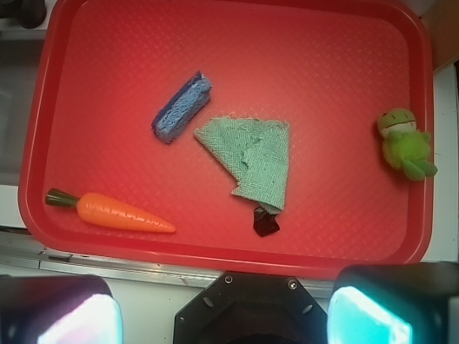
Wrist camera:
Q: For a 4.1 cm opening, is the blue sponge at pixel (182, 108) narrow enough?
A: yes
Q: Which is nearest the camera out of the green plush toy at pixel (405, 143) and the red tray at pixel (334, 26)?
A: green plush toy
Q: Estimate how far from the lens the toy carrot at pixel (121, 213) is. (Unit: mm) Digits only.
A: 266
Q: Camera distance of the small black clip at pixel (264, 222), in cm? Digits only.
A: 27.6
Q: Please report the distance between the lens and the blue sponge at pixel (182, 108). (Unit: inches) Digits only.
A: 10.6
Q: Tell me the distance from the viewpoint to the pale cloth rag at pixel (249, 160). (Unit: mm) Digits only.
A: 273
